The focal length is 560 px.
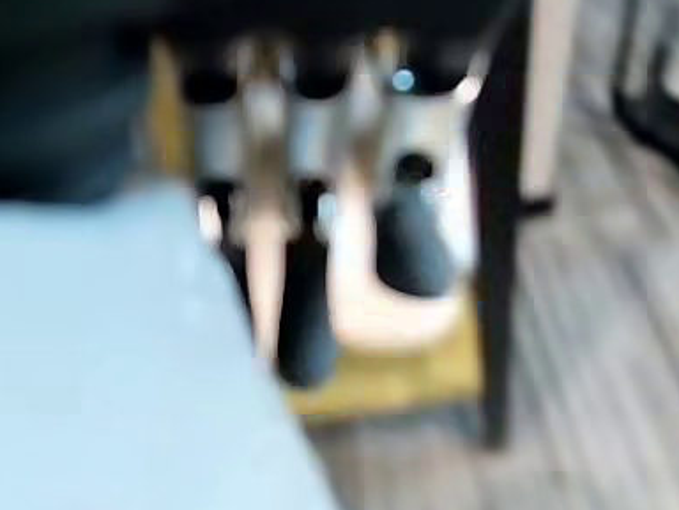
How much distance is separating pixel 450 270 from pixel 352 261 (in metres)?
0.07

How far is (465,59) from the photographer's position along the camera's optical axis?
91mm

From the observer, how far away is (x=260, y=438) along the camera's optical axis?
8.3 cm

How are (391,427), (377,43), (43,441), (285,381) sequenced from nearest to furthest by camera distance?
(43,441) → (377,43) → (285,381) → (391,427)

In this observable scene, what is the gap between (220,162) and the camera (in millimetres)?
104

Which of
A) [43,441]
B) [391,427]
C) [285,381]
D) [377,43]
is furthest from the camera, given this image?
[391,427]

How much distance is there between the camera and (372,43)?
0.09 metres

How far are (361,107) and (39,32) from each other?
0.06m

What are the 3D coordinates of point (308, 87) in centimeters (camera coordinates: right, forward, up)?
(-0.6, 9.8, 2.8)

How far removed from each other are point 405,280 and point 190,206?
42 mm

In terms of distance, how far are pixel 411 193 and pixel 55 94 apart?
0.209 ft

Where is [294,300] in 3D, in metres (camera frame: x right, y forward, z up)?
(-0.010, 0.119, -0.010)

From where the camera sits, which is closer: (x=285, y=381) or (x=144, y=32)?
(x=144, y=32)

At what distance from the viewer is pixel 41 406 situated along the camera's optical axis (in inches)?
2.51

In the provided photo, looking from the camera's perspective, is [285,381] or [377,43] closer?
[377,43]

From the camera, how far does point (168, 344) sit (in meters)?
0.08

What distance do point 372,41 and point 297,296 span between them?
54 mm

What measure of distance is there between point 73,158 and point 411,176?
0.190 ft

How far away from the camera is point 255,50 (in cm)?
8.5

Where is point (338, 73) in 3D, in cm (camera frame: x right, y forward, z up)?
(0.0, 9.5, 2.9)

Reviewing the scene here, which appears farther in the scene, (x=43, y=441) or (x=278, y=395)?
(x=278, y=395)

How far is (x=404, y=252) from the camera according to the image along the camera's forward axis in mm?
106

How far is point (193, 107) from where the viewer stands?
0.10m
